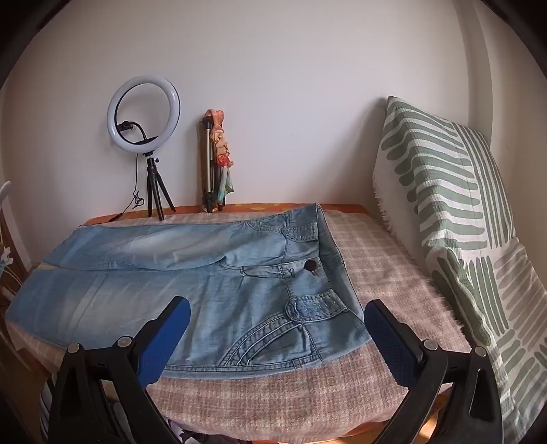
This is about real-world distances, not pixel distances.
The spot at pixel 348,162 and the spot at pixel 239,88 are 43.6 centimetres apart.
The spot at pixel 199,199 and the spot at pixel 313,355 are 64.1 centimetres apart.
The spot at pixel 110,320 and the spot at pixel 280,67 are 77.6 centimetres apart.
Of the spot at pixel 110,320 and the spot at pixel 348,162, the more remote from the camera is the spot at pixel 348,162.
